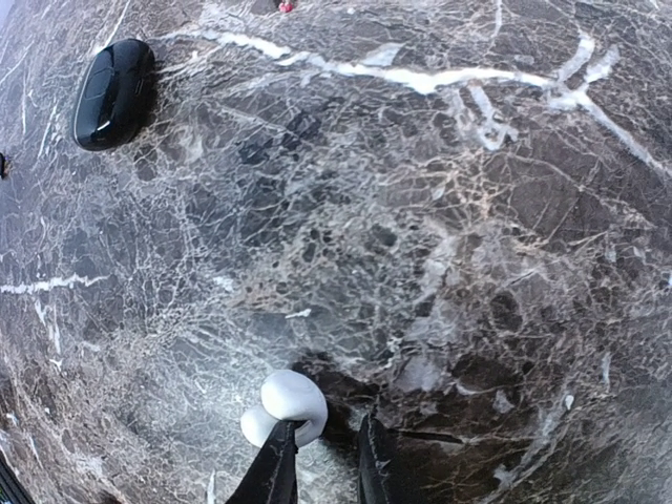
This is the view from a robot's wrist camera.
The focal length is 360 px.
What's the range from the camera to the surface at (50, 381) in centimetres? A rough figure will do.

about 17 centimetres

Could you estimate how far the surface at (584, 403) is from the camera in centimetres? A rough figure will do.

about 7 centimetres

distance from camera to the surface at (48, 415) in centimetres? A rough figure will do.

about 17 centimetres

